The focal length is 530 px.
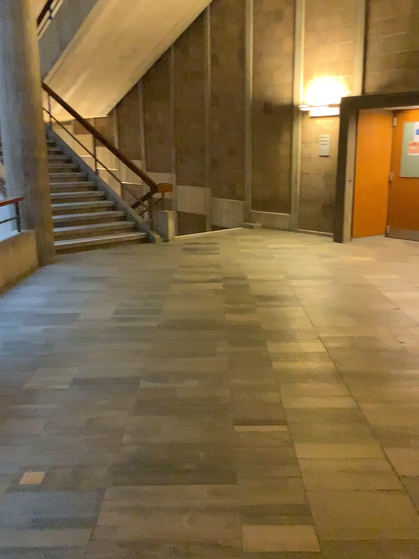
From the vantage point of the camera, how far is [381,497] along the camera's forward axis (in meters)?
2.37

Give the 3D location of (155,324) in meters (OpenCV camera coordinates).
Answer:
(-0.47, 0.39, 4.65)

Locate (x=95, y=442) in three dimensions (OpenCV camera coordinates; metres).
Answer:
(-0.60, 0.86, 2.85)

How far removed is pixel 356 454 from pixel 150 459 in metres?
1.03

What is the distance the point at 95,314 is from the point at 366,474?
3.07 metres

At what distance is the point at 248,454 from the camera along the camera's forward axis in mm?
2715

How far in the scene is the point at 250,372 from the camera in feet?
12.1

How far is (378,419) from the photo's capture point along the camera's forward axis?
9.97 feet

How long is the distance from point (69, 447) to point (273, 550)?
122 cm

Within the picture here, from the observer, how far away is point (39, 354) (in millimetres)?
4050

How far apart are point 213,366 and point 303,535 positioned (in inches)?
67.5

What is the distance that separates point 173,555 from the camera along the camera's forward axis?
207 cm

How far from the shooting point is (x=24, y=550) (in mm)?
2112

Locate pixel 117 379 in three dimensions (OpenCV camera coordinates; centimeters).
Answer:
(-61, 67, 360)

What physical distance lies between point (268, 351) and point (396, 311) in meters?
1.56

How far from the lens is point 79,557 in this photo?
2063mm

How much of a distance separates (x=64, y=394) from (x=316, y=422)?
1.55 metres

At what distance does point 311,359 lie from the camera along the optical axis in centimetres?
390
